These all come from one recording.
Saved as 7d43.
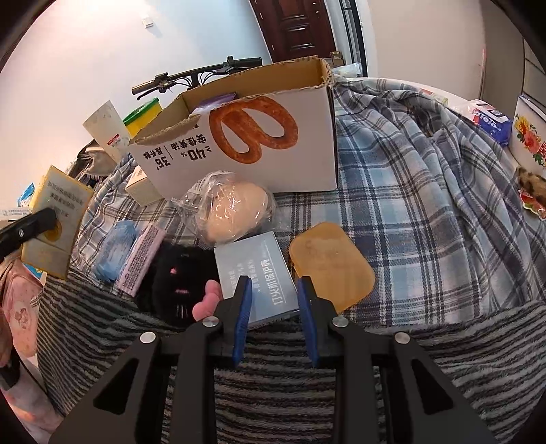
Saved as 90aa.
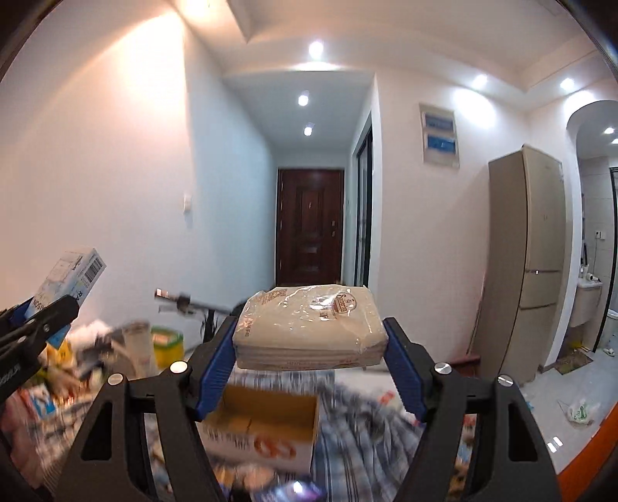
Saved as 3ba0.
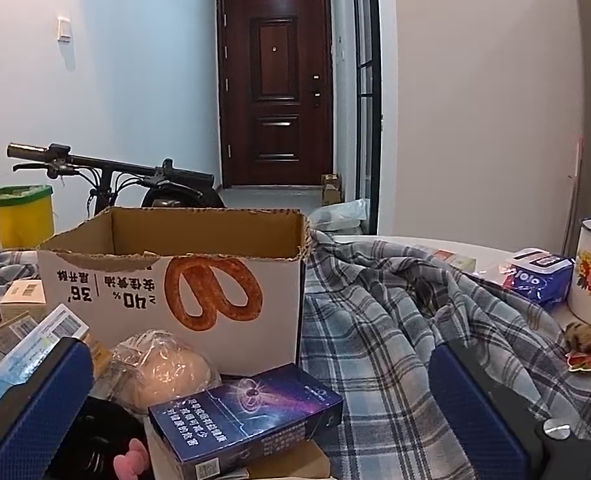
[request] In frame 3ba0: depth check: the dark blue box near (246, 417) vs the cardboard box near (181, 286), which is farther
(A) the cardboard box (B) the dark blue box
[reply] A
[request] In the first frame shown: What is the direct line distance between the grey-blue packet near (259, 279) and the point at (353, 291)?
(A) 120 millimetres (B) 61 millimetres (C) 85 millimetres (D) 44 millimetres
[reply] B
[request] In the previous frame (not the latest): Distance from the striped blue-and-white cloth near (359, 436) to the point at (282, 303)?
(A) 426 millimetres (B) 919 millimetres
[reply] A
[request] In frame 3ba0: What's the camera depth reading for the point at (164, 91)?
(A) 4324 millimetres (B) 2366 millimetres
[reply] B
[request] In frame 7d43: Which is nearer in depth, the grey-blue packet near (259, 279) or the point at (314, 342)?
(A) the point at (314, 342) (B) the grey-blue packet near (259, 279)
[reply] A
